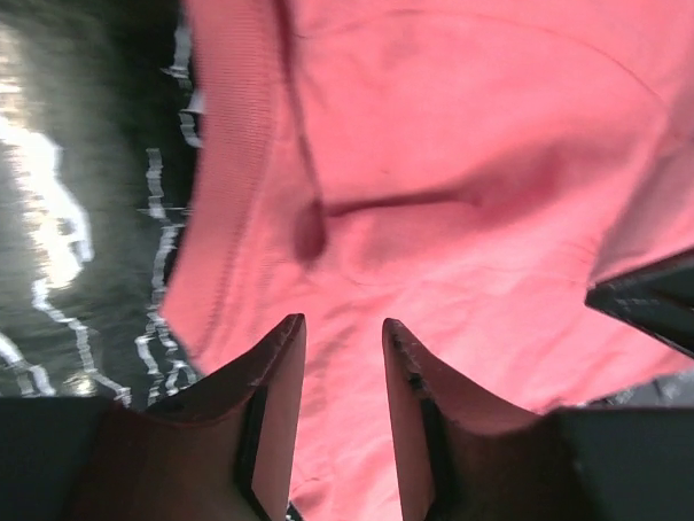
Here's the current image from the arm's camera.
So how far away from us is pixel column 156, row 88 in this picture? 14.0 cm
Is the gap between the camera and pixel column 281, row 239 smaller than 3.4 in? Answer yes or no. No
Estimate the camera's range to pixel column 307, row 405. 24.7 cm
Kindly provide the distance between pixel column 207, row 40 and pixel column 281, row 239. 7.7 cm
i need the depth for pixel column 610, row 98 21.0 cm
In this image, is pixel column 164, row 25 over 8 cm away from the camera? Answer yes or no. Yes
